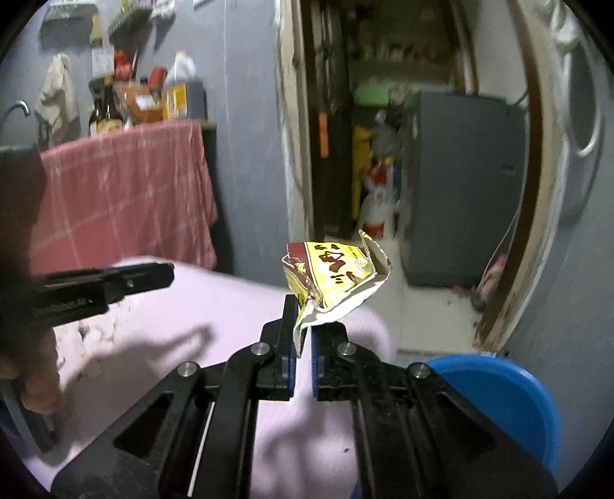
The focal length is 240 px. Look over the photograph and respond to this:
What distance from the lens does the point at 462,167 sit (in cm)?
70.3

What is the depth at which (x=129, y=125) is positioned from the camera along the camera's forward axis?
1.581 ft

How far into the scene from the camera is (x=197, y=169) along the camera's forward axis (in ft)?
1.791

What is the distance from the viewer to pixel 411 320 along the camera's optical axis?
33.04 inches

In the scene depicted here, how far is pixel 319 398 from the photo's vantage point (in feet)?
0.211

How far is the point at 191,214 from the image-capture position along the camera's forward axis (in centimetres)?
54.7

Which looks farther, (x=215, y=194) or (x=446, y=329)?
(x=446, y=329)

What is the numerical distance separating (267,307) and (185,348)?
9.7 cm

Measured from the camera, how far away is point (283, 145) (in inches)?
22.00

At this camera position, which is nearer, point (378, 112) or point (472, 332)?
point (472, 332)

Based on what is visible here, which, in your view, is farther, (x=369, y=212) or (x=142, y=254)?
(x=369, y=212)

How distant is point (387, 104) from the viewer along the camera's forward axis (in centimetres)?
129.4

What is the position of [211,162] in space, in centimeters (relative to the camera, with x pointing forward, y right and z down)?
(64.2, -27.3, -24.3)

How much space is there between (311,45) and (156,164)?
53.1cm

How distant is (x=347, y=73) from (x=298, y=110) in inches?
36.61

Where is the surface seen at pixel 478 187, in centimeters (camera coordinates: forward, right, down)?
(70.8, 68.1, -21.9)

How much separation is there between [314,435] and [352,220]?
1.454 m
